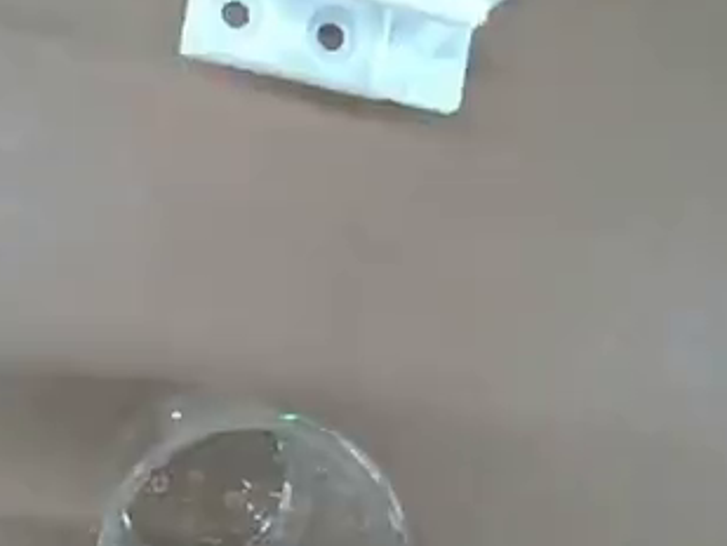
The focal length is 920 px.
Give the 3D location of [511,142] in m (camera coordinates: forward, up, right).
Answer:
(0.347, 0.047, 0.053)

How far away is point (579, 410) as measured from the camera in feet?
1.161

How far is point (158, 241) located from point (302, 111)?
2.67 inches

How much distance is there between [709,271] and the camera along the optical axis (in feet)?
1.219

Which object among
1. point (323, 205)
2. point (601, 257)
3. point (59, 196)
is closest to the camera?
point (59, 196)

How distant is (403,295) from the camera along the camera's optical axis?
33.3cm

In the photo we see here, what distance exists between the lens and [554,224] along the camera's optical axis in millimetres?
352

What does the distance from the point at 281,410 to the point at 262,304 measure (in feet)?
0.124

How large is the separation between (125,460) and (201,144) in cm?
11.1

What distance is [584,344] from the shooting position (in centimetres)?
35.5

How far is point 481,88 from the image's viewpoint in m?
0.343

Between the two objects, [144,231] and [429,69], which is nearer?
[144,231]

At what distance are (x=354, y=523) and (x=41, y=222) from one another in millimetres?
145

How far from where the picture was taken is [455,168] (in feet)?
1.115

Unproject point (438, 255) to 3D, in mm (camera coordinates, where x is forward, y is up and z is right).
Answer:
(337, 6, 26)

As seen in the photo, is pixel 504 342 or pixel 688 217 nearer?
pixel 504 342

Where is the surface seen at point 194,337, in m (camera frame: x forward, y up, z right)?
(0.310, -0.022, -0.059)

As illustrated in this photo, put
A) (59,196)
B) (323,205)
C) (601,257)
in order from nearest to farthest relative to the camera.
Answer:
(59,196) → (323,205) → (601,257)

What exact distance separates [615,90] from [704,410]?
128 mm

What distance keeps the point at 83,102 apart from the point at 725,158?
0.800 feet

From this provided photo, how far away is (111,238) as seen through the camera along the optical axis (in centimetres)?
30.2

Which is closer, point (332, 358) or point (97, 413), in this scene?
point (97, 413)

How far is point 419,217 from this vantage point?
0.335 metres
